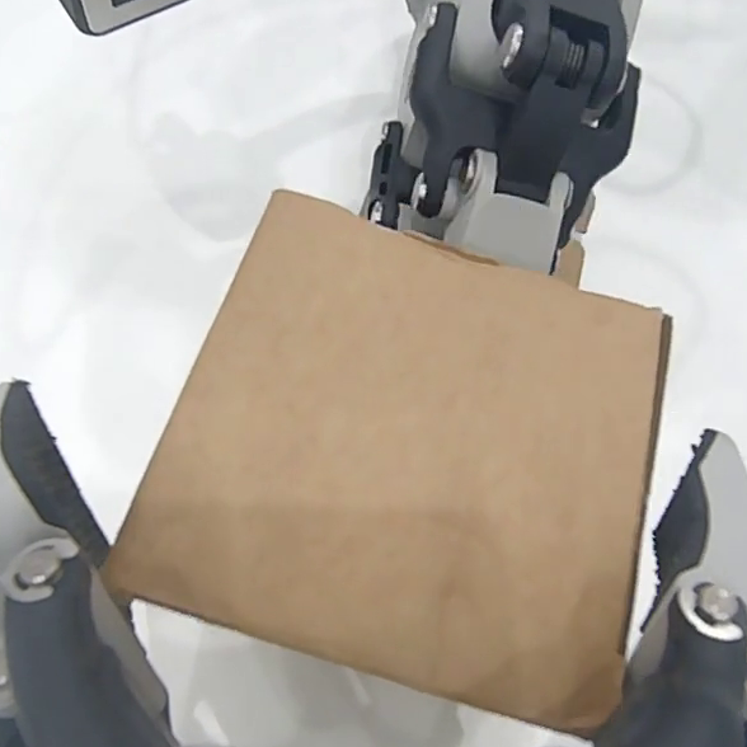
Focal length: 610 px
The brown cardboard carton at column 398, row 474 measures 8.4 centimetres across.
Looking through the camera, the brown cardboard carton at column 398, row 474 is about 10.5 centimetres away.
